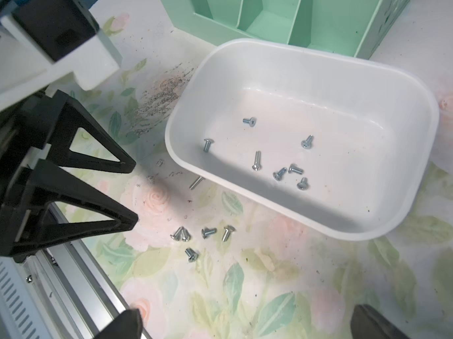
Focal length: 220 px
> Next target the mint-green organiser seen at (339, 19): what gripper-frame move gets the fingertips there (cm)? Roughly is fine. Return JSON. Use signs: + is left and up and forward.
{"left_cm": -12, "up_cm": 14, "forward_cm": 26}
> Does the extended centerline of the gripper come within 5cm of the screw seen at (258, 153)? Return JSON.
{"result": true}
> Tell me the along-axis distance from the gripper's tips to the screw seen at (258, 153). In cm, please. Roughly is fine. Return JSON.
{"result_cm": 21}
